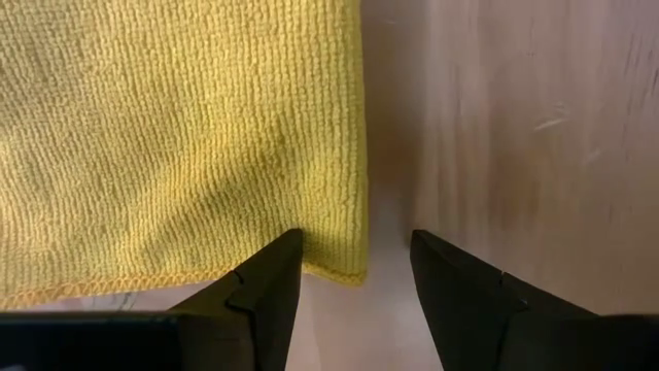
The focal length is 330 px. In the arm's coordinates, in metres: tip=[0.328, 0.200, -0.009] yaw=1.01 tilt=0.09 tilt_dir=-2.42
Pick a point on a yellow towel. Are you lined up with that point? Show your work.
Yellow towel: at (181, 107)
Spot straight below the gripper: (362, 246)
Error right in the image ≈ -0.052 m
Error up in the image ≈ 0.045 m
Image right, in the arm's axes = (cos(yaw), sin(yaw)) = (cos(1.01), sin(1.01)) = (0.532, 0.847)
Image up, in the arm's axes = (-sin(yaw), cos(yaw)) = (-0.847, 0.532)
Move = error right × image right + error up × image up = -0.052 × (0.532, 0.847) + 0.045 × (-0.847, 0.532) = (-0.066, -0.020) m
Goal = tip + move = (0.328, 0.200) + (-0.066, -0.020) = (0.262, 0.180) m
Length of the move = √((-0.066)² + (-0.020)²) = 0.069 m
Lined up (within 0.02 m)? 0.069 ≥ 0.02, so no
